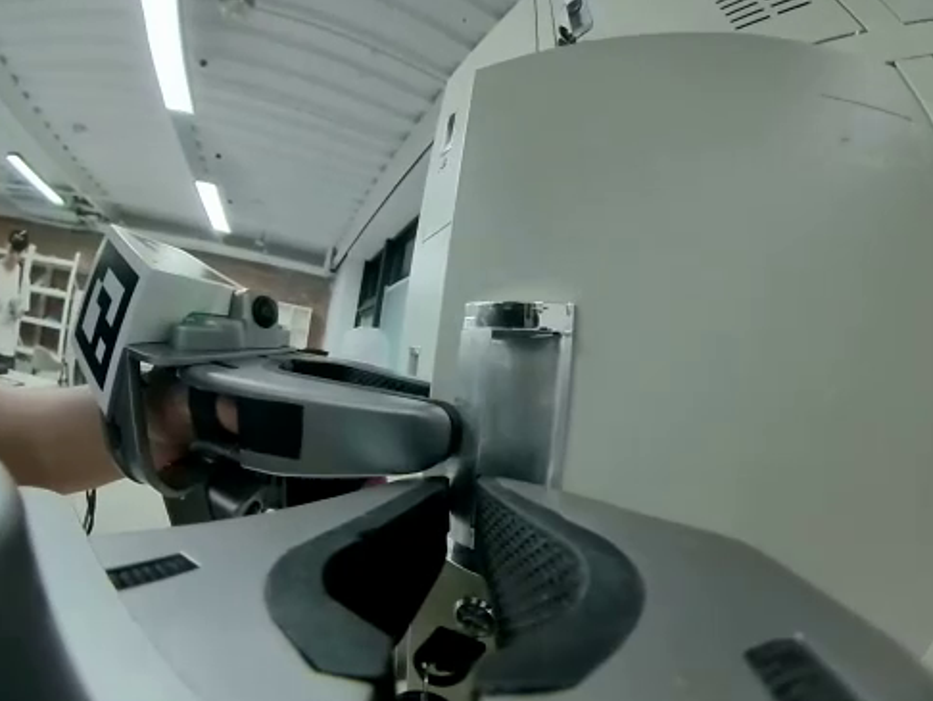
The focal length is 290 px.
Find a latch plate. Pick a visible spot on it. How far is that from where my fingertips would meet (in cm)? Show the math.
Where the fingertips would meet: at (441, 470), depth ≈ 10.7 cm
Latch plate: at (515, 388), depth ≈ 11.0 cm
Ahead = object depth − fingertip depth = 11.0 − 10.7 = 0.3 cm
Right of the fingertips ≈ 2.9 cm
Down from the fingertips ≈ -3.2 cm
Distance = √(ahead² + right² + down²) = √(0.3² + 2.9² + (-3.2)²) = 4.3 cm
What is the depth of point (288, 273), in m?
4.370
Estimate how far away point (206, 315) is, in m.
0.115
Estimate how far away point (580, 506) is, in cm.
7.9
